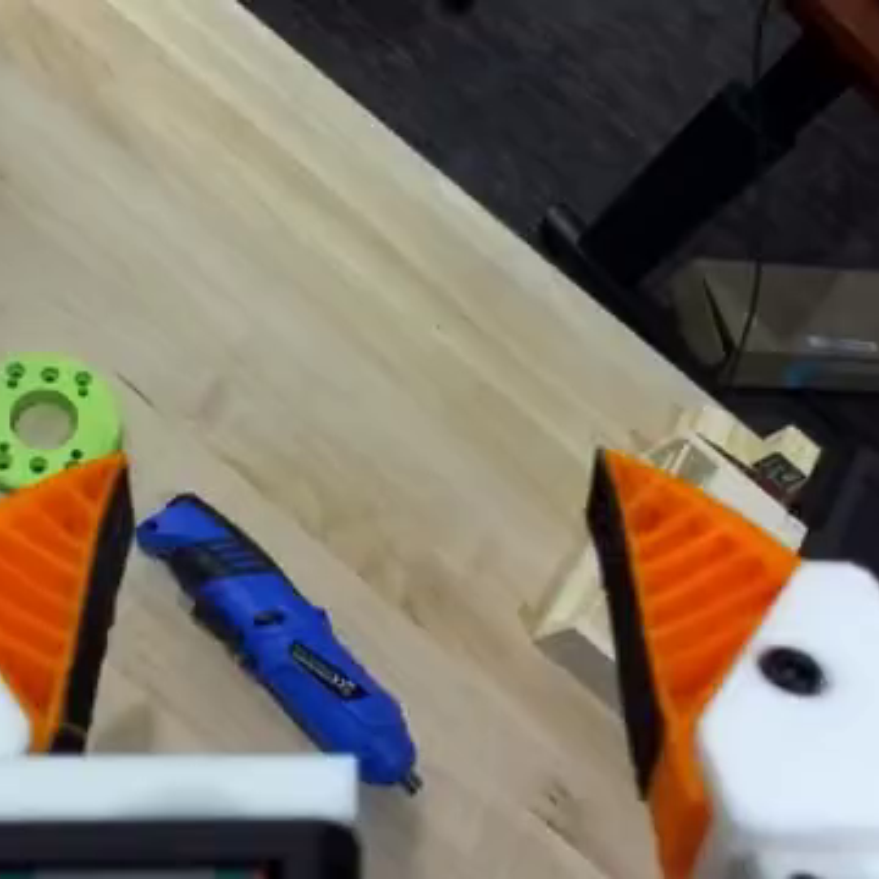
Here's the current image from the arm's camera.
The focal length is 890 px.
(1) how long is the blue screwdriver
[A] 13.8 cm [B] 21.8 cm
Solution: B
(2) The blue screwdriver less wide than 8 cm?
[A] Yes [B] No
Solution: A
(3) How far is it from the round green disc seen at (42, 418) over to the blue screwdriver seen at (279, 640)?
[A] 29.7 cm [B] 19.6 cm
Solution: B
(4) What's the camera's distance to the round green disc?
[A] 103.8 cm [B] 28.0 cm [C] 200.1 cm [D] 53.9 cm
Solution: D
